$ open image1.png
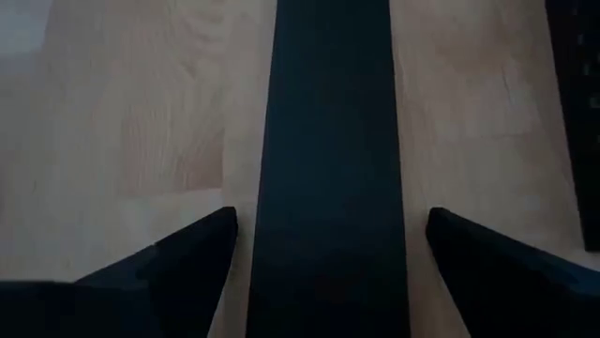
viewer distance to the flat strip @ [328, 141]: 106 mm
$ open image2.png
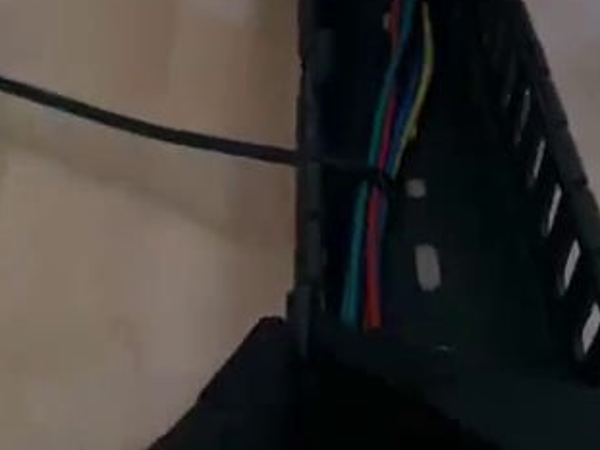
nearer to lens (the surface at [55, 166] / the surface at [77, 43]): the surface at [55, 166]
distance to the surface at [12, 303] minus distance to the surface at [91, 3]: -70 mm
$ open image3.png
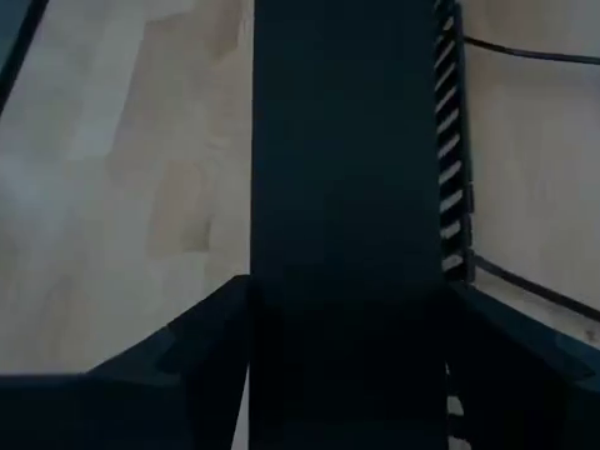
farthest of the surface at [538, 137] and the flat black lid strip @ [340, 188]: the surface at [538, 137]
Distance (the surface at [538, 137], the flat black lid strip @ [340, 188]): 173 mm
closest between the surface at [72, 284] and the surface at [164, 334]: the surface at [164, 334]
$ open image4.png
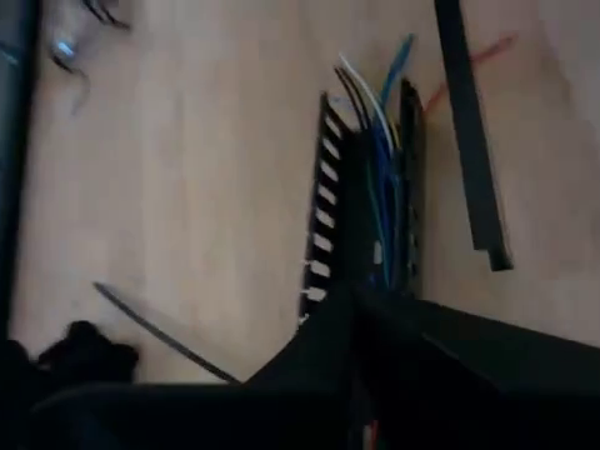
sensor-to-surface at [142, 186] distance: 343 mm
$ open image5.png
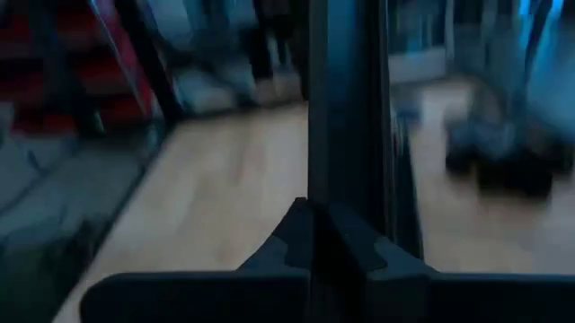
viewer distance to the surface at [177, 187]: 603 mm
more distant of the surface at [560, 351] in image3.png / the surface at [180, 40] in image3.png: the surface at [180, 40] in image3.png
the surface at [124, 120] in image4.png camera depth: 378 mm
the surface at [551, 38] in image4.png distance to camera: 215 mm
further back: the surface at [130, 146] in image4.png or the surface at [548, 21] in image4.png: the surface at [130, 146] in image4.png
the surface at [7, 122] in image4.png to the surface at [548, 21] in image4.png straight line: 507 mm
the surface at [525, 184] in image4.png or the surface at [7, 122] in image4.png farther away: the surface at [7, 122] in image4.png
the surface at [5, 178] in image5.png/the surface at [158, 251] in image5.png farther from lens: the surface at [5, 178] in image5.png
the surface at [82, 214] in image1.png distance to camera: 102 mm
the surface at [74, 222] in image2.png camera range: 161 mm
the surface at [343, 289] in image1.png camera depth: 93 mm
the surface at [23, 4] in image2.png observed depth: 204 mm
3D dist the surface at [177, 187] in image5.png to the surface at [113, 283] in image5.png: 606 mm
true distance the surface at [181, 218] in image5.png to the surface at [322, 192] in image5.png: 469 mm
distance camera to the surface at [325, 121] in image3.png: 111 mm
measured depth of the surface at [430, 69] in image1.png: 119 mm
